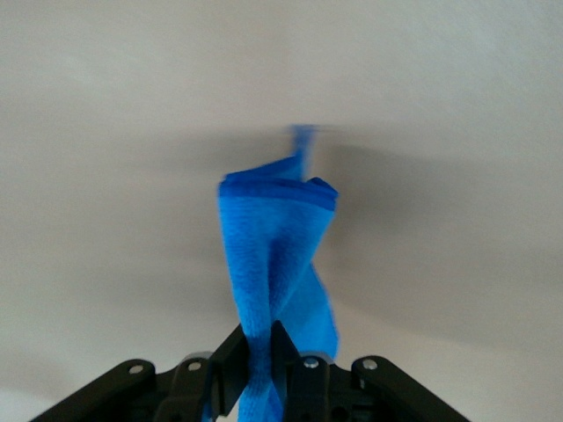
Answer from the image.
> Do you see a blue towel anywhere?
Yes.
